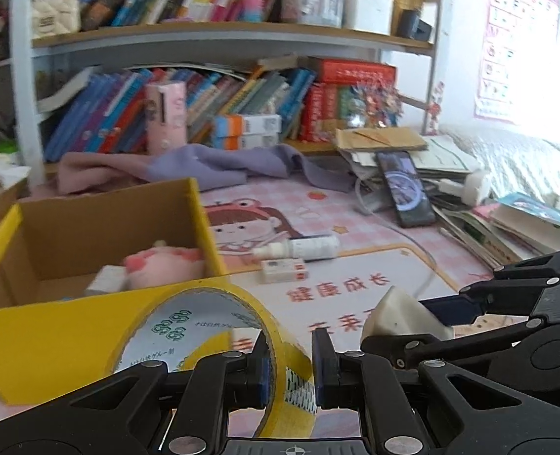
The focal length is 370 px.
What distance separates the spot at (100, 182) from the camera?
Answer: roughly 65.1 centimeters
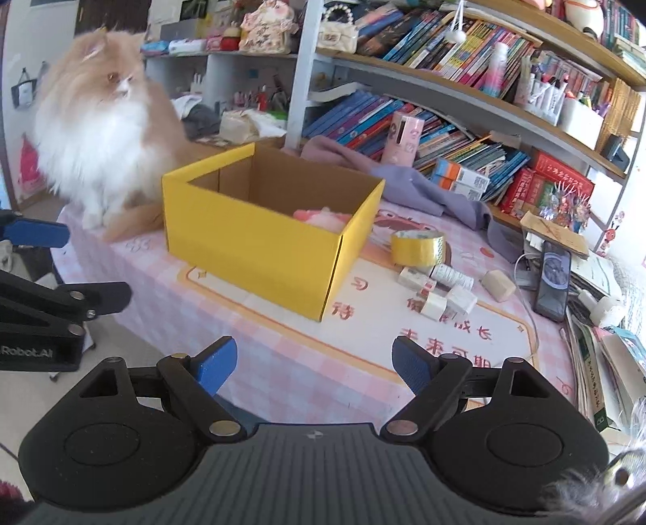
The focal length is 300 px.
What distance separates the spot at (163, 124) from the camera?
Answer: roughly 40.1 centimeters
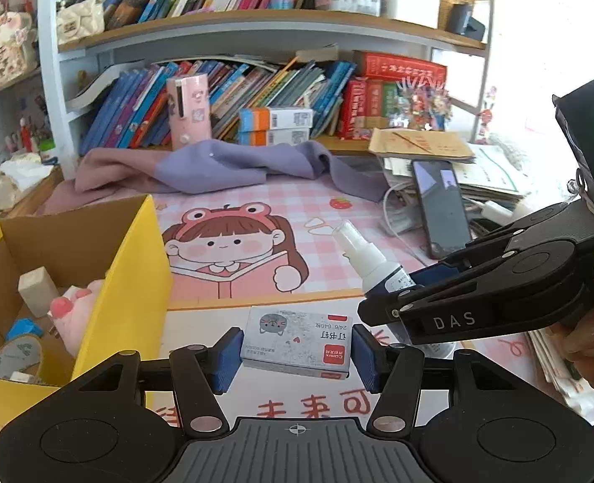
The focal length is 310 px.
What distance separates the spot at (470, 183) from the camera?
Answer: roughly 44.5 centimeters
